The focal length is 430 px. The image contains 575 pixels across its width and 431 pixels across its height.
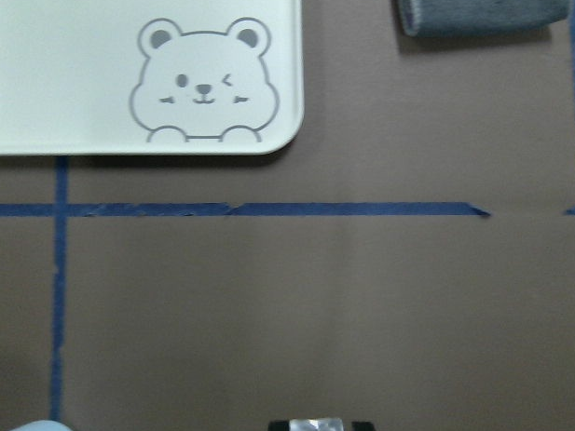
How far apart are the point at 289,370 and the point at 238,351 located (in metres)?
0.040

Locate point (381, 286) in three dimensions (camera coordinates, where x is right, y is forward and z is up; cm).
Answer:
(6.9, 31.7, -5.2)

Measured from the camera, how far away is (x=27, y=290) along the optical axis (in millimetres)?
320

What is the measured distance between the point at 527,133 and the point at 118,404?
0.363 metres

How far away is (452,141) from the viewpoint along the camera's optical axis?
325 mm

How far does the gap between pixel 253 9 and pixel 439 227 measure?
0.219 metres

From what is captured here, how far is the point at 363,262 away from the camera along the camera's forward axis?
319 millimetres

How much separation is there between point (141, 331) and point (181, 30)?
0.761 feet

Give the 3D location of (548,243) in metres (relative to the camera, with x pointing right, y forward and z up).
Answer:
(0.192, 0.318, -0.021)

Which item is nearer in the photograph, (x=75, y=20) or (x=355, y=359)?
(x=355, y=359)

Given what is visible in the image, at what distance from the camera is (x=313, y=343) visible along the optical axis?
1.031 feet

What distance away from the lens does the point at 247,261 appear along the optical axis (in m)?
0.320

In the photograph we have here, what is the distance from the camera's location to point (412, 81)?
0.330 metres

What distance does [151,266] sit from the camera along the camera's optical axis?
32.0 cm

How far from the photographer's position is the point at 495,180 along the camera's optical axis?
0.322m

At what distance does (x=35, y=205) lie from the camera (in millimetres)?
325

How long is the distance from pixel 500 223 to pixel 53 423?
0.356 m

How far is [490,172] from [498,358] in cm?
13.6

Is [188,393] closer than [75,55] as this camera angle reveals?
Yes

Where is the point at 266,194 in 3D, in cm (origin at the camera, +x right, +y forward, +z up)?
(-1.6, 32.3, 1.6)
